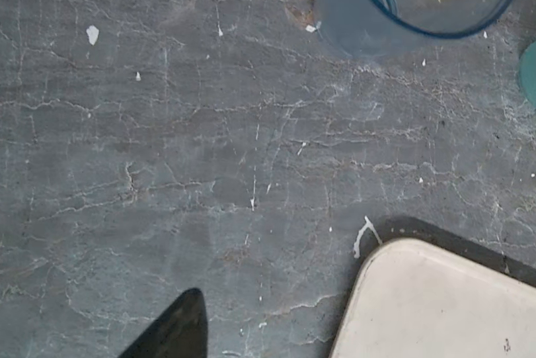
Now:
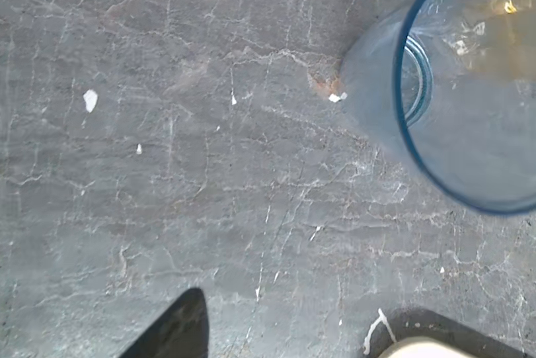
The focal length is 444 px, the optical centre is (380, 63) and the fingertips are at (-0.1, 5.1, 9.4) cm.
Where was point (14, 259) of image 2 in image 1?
[30, 176]
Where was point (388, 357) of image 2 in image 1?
[377, 257]
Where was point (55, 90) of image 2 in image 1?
[61, 27]
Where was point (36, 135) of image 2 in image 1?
[45, 65]
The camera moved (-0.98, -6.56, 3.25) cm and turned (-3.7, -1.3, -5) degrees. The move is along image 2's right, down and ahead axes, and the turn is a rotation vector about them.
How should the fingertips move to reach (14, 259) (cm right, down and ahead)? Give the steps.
Match in image 1: (30, 176)
Lens distortion: small
Corrected for the turn = (30, 176) rotated by (3.7, 1.3, 5) degrees = (43, 115)
Parallax in y = 115 - 259 = -144 px
Pixels from centre = 115 - 63 = 52 px
Depth = (focal length · move down - pixels from centre · move ahead) / parallax = (444 · (-6.56) - 52 · 3.25) / (-144) = (-2912.64 - 169) / (-144) = -3081.64 / (-144) = 21.4 cm
Right of the camera ≈ -17.7 cm
Down from the camera ≈ 8.9 cm
Offset = (right, down, depth) - fingertips = (-17.7, 8.9, 21.4) - (-0.1, 5.1, 9.4) = (-17.6, 3.8, 12.0) cm
Between the fingers? no
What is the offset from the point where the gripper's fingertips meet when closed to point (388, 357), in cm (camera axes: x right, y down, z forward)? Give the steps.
Match in image 1: (377, 257)
Lens distortion: small
Corrected for the turn = (377, 257) rotated by (3.7, 1.3, 5) degrees = (372, 223)
Parallax in y = 223 - 357 = -134 px
Pixels from centre = 223 - 63 = 160 px
Depth = (focal length · move down - pixels from centre · move ahead) / parallax = (444 · (-6.56) - 160 · 3.25) / (-134) = (-2912.64 - 520) / (-134) = -3432.64 / (-134) = 25.6 cm
Right of the camera ≈ 0.5 cm
Down from the camera ≈ 15.9 cm
Offset = (right, down, depth) - fingertips = (0.5, 15.9, 25.6) - (-0.1, 5.1, 9.4) = (0.6, 10.8, 16.2) cm
Between the fingers? no
